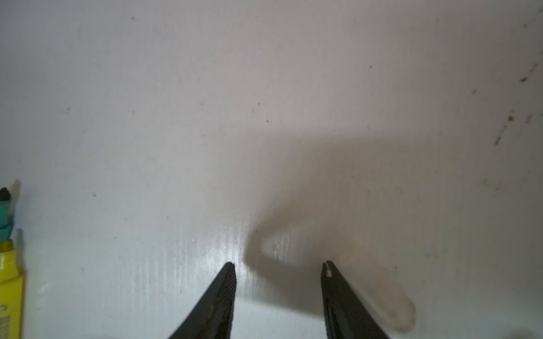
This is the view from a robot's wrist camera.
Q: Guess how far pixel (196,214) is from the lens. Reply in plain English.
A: Its depth is about 0.108 m.
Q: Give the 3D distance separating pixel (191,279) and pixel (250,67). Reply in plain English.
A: About 0.116 m apart.
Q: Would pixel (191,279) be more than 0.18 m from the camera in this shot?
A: no
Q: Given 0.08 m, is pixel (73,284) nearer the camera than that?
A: no
